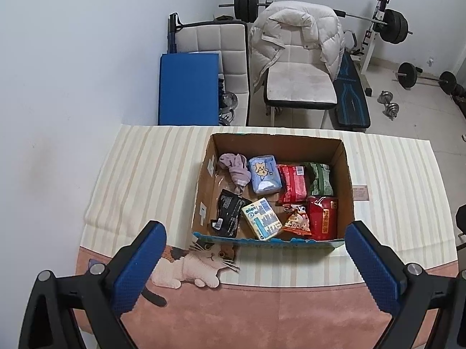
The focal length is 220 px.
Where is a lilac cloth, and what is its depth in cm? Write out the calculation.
Position in the image: (233, 162)
Edge pixels: (227, 153), (246, 184)
Size in pixels = √((246 − 227)² + (184 − 153)²) = 36 px
Physical size ≈ 9.5 cm
Distance = focal length × physical size / size in pixels = 220 × 9.5 / 36 = 58.1 cm
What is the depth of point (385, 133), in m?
1.589
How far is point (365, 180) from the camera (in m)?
0.586
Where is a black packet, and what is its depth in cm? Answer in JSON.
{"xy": [229, 204], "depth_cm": 52.3}
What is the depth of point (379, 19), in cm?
141.9
